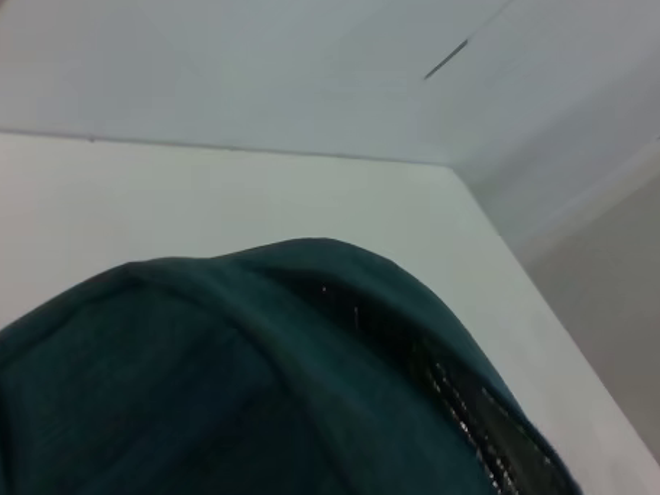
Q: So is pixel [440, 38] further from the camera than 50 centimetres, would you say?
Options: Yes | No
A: Yes
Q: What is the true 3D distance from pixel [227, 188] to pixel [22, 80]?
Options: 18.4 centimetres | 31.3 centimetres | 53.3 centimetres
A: 18.4 centimetres
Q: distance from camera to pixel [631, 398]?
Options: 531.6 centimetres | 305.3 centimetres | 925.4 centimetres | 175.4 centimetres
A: 175.4 centimetres
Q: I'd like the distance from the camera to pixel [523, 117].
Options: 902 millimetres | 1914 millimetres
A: 902 millimetres
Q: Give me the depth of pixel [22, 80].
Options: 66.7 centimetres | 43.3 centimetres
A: 43.3 centimetres
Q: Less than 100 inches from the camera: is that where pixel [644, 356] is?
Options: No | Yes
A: Yes
